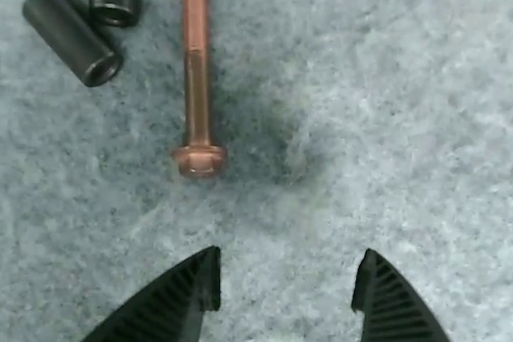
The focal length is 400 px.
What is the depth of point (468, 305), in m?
0.164
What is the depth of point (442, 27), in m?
0.167
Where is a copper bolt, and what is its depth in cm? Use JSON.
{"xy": [194, 67], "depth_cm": 14.9}
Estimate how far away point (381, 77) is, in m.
0.163
